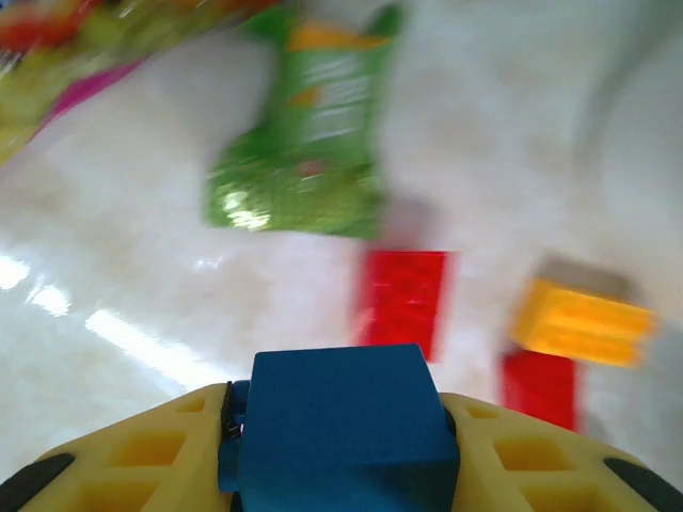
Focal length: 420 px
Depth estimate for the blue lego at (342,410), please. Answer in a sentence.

The camera is separated from the blue lego at (342,410) by 8.0 centimetres.

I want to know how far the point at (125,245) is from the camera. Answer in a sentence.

The photo places the point at (125,245) at a depth of 15.4 centimetres.

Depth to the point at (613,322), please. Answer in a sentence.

The camera's distance to the point at (613,322) comes out to 19.9 centimetres.

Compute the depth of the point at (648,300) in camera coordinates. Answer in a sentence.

The point at (648,300) sits 22.7 centimetres from the camera.

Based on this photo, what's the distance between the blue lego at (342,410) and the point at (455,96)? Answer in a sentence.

The straight-line distance between the blue lego at (342,410) and the point at (455,96) is 13.8 centimetres.

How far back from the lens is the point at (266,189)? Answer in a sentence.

The point at (266,189) sits 14.9 centimetres from the camera.

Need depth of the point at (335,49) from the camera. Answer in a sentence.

The camera is separated from the point at (335,49) by 13.2 centimetres.

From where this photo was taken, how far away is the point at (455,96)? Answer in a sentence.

The z-distance from the camera to the point at (455,96) is 16.8 centimetres.

